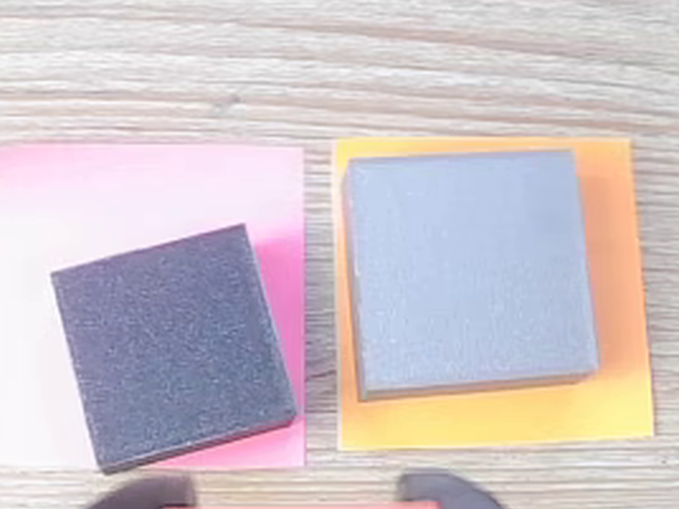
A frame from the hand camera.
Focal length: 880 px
- What distance is point (434,353) from the camera at (inches)?
- 15 in.
- What's the as-the-crow-flies distance from the largest grey block at pixel (467,269) to point (87,297) (inches)?
- 6 in.
- Could you estimate how far the largest grey block at pixel (467,269) is from the camera (inches)?
- 15 in.
- What's the range from the camera to point (366,424) (inches)?
- 15 in.
- Not the pixel distance, the real one: how far is point (312,373) from point (434,353) (inches)?
- 2 in.
- depth from camera for point (310,330)
Give it in inches.
- 15 in.
- Work out how far point (87,297) is from the camera's viewpoint. Give it in inches.
- 14 in.
